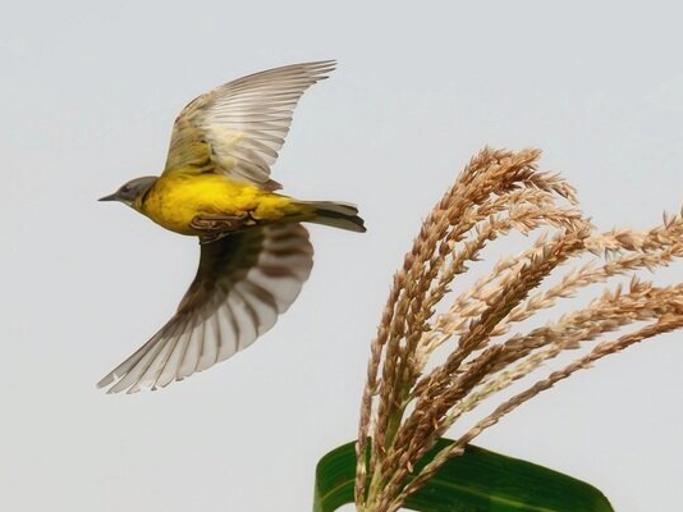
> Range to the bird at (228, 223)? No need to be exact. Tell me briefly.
Maybe 1.19 m.
